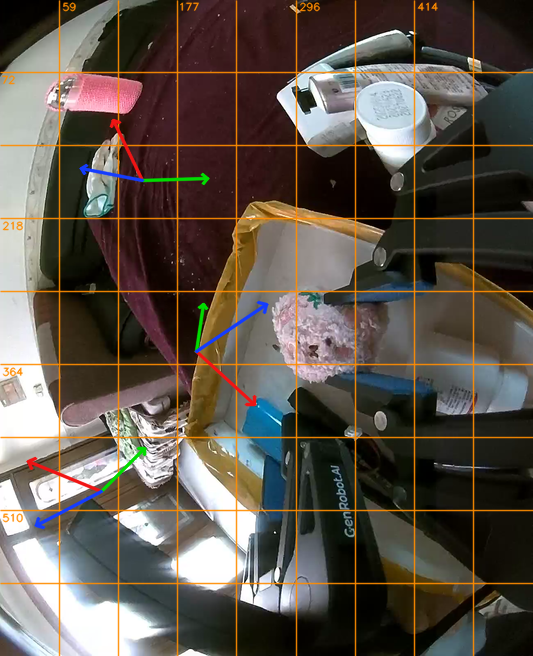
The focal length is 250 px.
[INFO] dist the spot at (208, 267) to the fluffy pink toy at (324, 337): 6 inches
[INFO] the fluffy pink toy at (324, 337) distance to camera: 4 inches
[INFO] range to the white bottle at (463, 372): 3 inches
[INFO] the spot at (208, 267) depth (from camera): 8 inches
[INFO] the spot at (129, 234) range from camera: 11 inches
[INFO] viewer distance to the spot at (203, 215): 8 inches
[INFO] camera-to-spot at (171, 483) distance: 86 inches
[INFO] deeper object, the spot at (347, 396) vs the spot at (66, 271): The spot at (66, 271)
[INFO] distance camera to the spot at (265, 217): 5 inches
